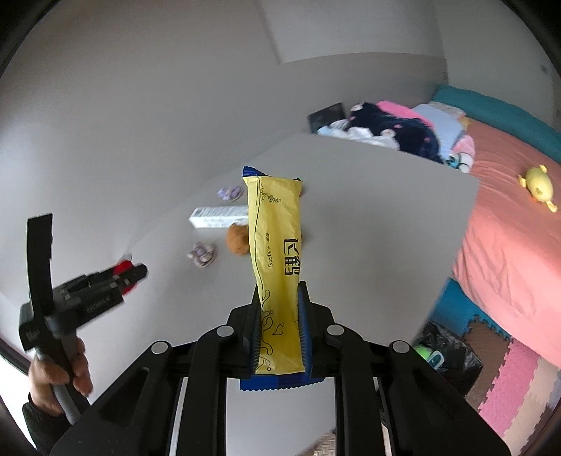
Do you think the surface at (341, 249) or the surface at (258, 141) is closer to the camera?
The surface at (341, 249)
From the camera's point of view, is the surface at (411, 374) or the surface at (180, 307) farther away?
The surface at (180, 307)
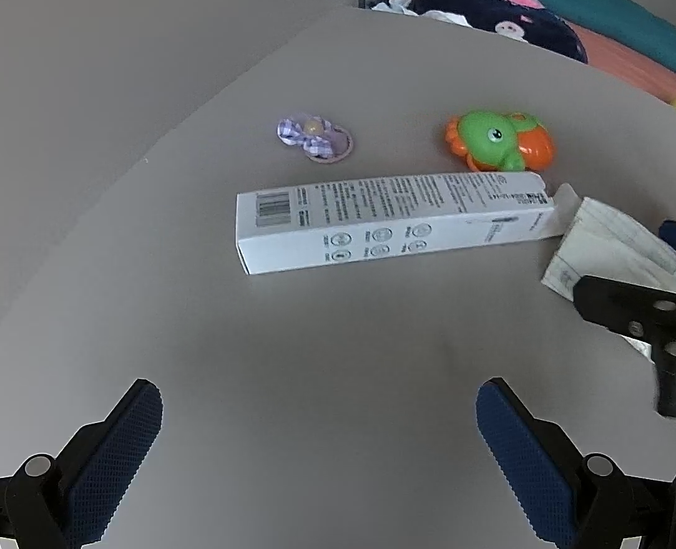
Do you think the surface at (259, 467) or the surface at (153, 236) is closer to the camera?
The surface at (259, 467)
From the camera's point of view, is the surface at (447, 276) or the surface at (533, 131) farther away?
The surface at (533, 131)
